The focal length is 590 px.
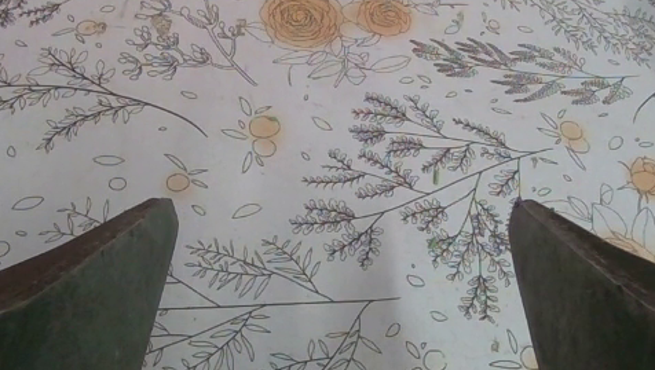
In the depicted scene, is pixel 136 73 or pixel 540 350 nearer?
pixel 540 350

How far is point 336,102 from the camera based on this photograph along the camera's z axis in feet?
0.841

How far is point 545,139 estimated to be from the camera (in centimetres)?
25.9

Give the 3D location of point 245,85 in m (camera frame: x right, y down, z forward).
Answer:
(-0.035, -0.043, 0.255)

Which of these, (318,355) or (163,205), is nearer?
(163,205)

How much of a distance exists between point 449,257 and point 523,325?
0.036 meters

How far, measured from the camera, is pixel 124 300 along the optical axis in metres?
0.121

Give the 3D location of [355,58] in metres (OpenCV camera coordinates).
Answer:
(0.013, -0.059, 0.269)

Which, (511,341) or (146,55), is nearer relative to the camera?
(511,341)

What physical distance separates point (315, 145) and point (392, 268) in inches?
2.37

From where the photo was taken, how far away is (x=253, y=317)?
21.0cm

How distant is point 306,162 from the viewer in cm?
24.0

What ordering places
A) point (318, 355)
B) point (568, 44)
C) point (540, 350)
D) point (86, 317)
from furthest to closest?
point (568, 44)
point (318, 355)
point (540, 350)
point (86, 317)

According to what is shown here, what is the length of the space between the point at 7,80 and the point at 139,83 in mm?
52

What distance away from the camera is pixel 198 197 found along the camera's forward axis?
229 millimetres

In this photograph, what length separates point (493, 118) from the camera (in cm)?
26.1

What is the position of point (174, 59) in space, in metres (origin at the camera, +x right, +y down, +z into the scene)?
(-0.067, -0.055, 0.257)

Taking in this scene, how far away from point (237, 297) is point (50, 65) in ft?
0.424

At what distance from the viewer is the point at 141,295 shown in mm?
130

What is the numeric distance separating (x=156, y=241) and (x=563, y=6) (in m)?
0.255

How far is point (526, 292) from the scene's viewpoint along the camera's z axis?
140mm

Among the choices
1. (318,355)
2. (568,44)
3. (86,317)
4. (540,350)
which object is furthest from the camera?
(568,44)
